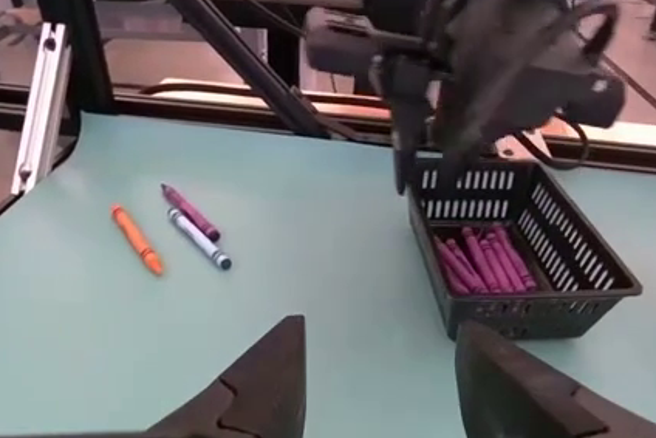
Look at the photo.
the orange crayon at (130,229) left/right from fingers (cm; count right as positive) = -16
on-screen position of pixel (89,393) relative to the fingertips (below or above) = below
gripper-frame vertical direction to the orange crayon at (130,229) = down
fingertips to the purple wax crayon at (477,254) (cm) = 27
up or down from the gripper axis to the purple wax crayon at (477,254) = down
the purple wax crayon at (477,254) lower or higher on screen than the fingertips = higher
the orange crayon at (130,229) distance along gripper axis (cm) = 25
